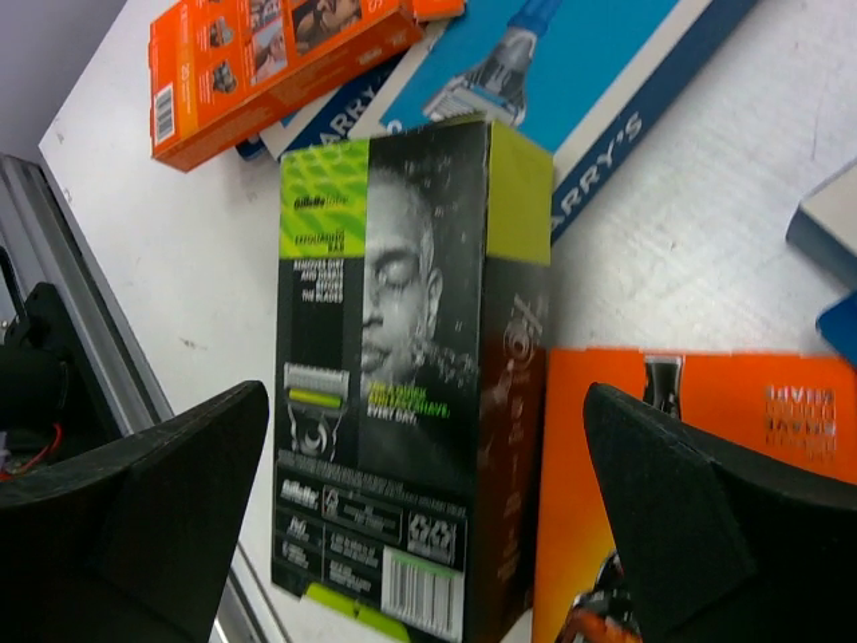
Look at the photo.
(1) Splitting the image down the middle, would the left piece hold more or less of the orange pack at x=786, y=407 than the right piece?
Solution: less
(2) Pushed sideways the long way to the frame's border, which border does the orange pack hit, left or right?
Solution: left
